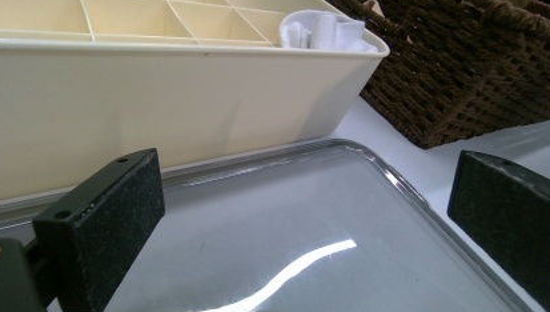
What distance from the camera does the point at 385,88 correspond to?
0.933 feet

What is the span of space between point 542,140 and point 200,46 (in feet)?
1.496

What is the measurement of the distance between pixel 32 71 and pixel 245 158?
0.116 m

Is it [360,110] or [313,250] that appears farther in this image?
[360,110]

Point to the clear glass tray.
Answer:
[313,220]

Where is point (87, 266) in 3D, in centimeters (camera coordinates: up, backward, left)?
(-2.3, -6.0, 3.9)

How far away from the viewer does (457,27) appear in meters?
0.221

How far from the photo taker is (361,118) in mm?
278

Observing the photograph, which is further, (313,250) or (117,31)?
(117,31)

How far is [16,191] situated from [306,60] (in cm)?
14.9

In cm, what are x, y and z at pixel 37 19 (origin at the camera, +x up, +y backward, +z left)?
(8.8, -18.6, 15.3)

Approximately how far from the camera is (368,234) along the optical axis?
0.175m

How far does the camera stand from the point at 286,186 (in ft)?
0.604

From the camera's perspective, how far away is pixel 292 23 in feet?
0.712

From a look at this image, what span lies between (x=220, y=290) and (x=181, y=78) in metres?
0.094

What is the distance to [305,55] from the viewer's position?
0.496 feet

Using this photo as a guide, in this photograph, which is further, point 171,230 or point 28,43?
point 171,230

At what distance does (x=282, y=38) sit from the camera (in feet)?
0.681
